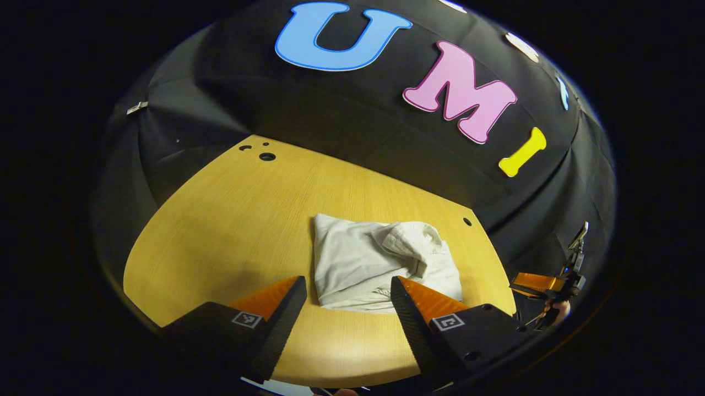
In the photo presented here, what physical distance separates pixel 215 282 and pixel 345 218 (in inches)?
13.27

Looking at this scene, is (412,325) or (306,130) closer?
(412,325)

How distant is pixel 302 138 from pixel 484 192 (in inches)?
32.63

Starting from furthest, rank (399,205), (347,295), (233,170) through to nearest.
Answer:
(399,205)
(233,170)
(347,295)

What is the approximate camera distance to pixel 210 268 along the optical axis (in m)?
0.210

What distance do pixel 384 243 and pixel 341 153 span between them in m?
0.428

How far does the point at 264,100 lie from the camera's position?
43.8cm

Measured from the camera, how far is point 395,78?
36.0 cm

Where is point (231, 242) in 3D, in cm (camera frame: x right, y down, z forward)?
(-23.0, 9.0, 27.1)

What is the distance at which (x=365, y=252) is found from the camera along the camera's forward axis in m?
0.331

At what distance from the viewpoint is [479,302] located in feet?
1.099

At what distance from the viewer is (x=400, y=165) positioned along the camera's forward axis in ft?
2.071

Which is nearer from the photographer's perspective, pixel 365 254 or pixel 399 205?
pixel 365 254

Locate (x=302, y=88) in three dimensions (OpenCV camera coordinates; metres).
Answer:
(-0.148, -0.382, 0.409)

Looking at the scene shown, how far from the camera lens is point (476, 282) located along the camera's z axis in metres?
0.398

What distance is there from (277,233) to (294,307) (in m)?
0.258

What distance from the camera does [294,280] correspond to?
0.127 m

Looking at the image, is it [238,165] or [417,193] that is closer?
[238,165]

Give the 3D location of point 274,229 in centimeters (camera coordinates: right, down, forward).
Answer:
(-16.1, 6.7, 33.5)

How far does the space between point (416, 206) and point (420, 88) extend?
17.83 inches

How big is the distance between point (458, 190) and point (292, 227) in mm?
692

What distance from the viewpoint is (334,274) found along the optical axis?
27.9cm

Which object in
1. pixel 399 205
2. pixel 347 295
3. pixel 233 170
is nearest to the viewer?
pixel 347 295
